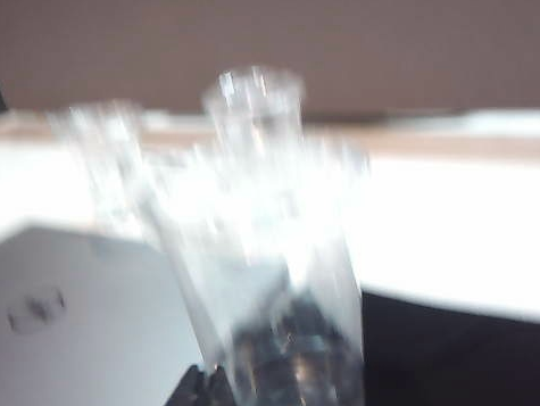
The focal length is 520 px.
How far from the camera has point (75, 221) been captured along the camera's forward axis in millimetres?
581

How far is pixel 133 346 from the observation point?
33.3cm

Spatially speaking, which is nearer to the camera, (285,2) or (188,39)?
(285,2)

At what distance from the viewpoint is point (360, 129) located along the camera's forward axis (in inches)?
28.45

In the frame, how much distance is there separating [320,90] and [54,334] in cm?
48.9

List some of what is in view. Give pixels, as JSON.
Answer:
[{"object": "blurred coffee cup", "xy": [285, 292]}]

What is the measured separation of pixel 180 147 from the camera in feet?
2.514

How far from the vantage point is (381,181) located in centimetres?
55.3

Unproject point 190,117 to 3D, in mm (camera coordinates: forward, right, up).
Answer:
(862, -134, 144)

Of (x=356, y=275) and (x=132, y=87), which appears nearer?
(x=356, y=275)

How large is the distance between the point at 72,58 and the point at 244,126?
630 millimetres

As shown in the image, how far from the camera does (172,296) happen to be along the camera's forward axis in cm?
37.8

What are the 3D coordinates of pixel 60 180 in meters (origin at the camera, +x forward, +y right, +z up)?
(0.726, -0.296, 0.032)

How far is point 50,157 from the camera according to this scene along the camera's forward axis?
33.08 inches

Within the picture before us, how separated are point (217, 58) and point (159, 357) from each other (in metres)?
0.555

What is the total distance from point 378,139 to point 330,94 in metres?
0.097

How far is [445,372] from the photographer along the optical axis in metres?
0.299

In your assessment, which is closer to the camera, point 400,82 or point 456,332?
point 456,332
